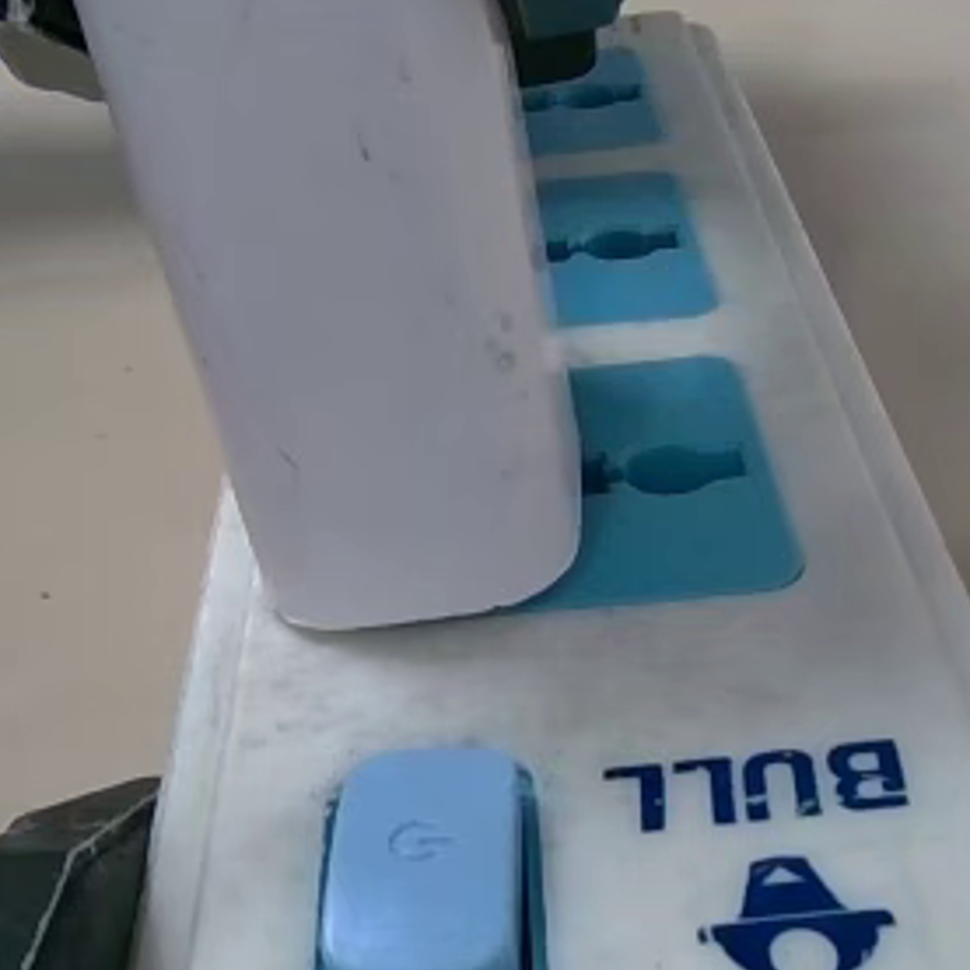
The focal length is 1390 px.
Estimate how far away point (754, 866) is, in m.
0.08
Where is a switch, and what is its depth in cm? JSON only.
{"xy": [418, 947], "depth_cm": 7.2}
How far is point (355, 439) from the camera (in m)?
0.09
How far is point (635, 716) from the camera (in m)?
0.09
